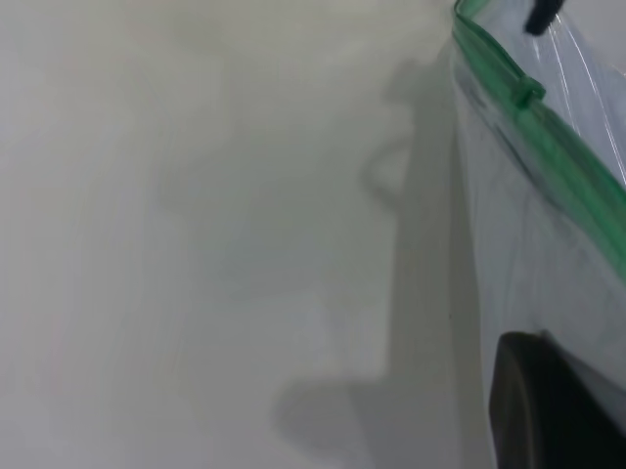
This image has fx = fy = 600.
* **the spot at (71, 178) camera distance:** 34 cm
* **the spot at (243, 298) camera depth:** 32 cm
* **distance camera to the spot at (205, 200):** 34 cm
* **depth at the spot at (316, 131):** 34 cm
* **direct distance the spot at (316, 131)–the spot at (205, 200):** 7 cm
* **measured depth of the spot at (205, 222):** 33 cm
